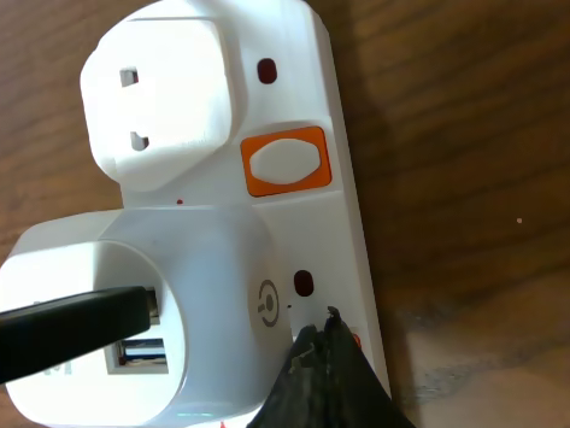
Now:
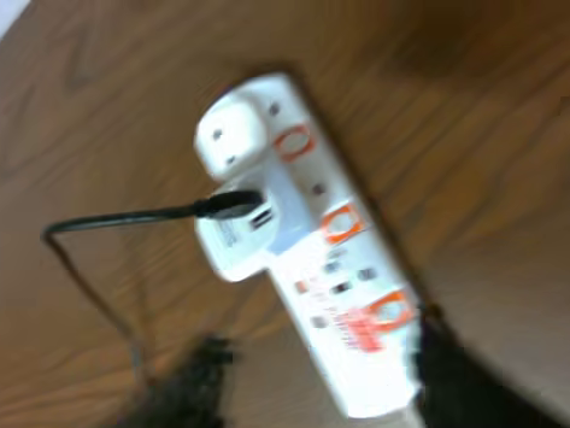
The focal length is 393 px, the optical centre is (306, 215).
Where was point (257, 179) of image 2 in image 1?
[159, 253]
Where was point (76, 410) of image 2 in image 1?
out of view
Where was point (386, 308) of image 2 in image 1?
out of view
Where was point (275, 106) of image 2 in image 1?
[273, 64]
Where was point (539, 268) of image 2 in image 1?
out of view
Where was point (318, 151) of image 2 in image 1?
[334, 198]
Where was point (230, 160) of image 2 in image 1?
[142, 144]
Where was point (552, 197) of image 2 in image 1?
out of view
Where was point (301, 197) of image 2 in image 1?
[255, 341]
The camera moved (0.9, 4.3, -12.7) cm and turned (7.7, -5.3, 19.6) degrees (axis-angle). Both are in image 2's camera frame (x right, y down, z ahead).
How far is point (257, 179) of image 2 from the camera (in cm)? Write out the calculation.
Match in image 1: (159, 253)
Lens distortion: small
With the camera's turn undone = (159, 253) rotated by (-7.7, 5.3, -19.6) degrees = (225, 346)
Shift in y = 346 - 179 = 167 px
Pixels from centre = 346 - 215 = 131 px
Depth = (focal length · move down - pixels from centre · move ahead) / shift = (393 · 4.3 - 131 · (-12.7)) / 167 = (1689.9 - (-1663.7)) / 167 = 3353.6 / 167 = 20.1 cm
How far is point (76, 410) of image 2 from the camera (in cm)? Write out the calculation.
Match in image 1: out of view, so can't triangulate
Depth by eye ≈ 35.0 cm
